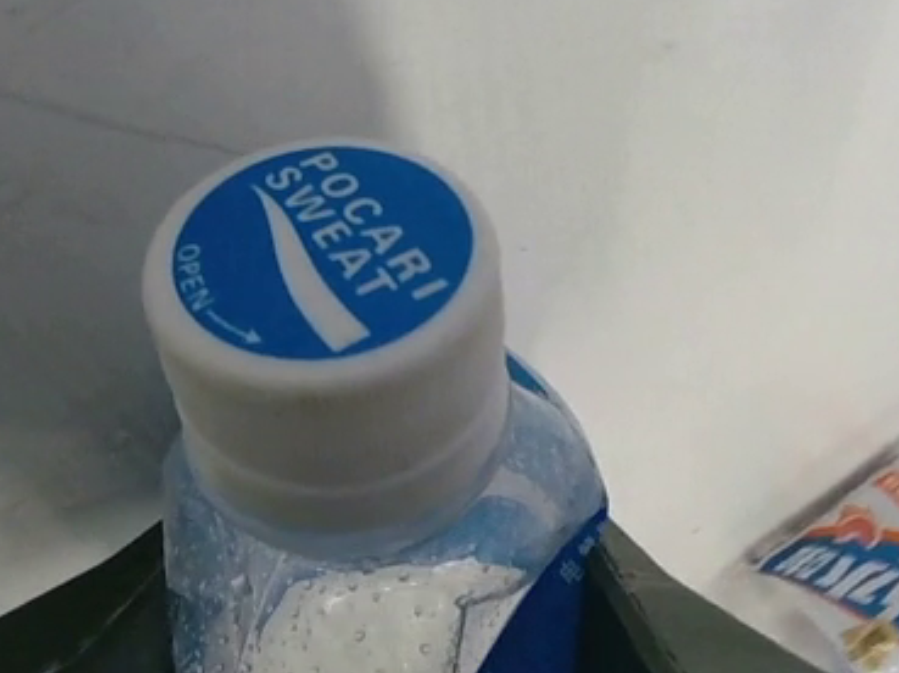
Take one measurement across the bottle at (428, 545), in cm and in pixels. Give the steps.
Real size ≈ 5.0 cm
Edges: (166, 567), (598, 531)
Size in the image = √((598 - 166)² + (567 - 531)²) = 433 px
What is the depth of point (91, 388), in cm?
12.8
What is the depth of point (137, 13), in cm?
9.6
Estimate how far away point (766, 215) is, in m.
0.185
